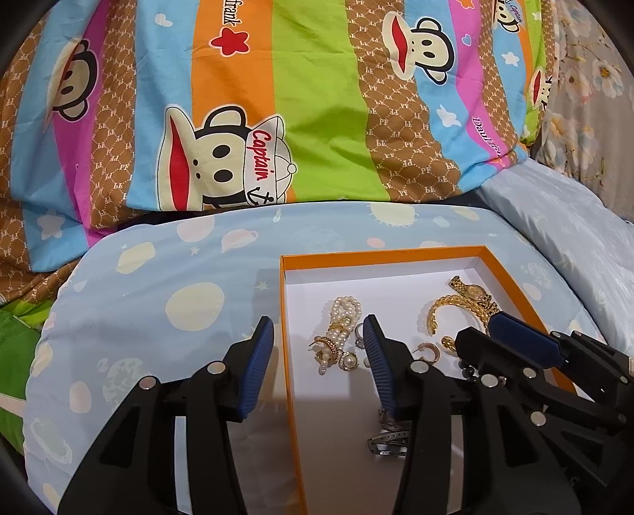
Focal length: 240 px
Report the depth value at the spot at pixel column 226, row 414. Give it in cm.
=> 6.3
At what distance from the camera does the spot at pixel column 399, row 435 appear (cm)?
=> 10.4
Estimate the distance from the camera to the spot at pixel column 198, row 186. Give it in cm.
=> 31.1
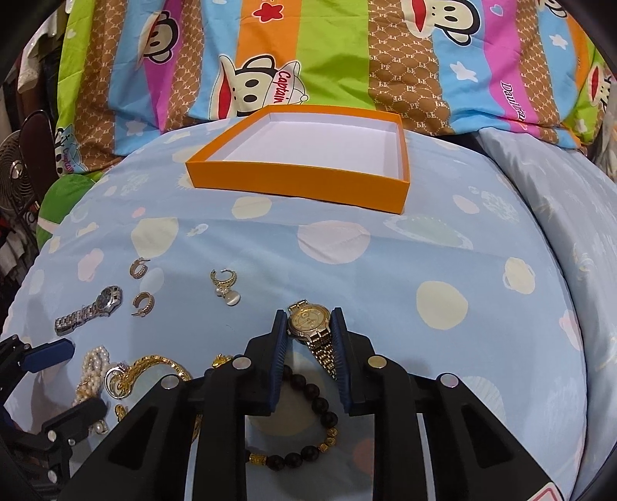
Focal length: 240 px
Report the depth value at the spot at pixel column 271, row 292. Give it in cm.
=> 14.2
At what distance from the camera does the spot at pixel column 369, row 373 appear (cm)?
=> 7.5
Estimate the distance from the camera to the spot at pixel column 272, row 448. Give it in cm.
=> 8.5
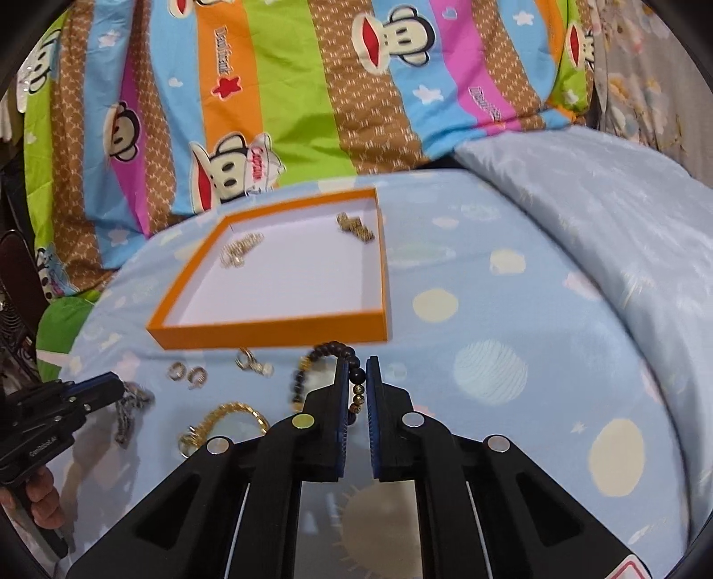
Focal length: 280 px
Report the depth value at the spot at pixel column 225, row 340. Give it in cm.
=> 19.4
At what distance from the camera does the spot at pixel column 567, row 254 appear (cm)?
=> 21.9
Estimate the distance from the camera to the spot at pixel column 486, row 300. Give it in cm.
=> 19.8
